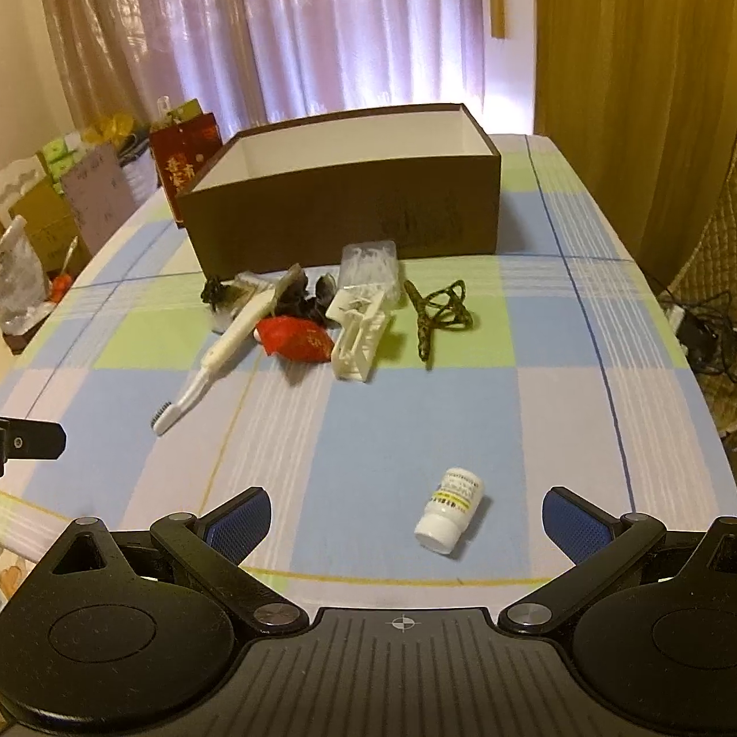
Q1. Measure longest side of the white pill bottle. Report lengths in metres.
A1. 0.051

Q2. Figure out whether the white pill bottle or the brown box at [289, 192] is nearer the camera.
A2. white pill bottle

Q3. Would you mind estimating how wide the white pill bottle is? Report lengths in metres.
A3. 0.027

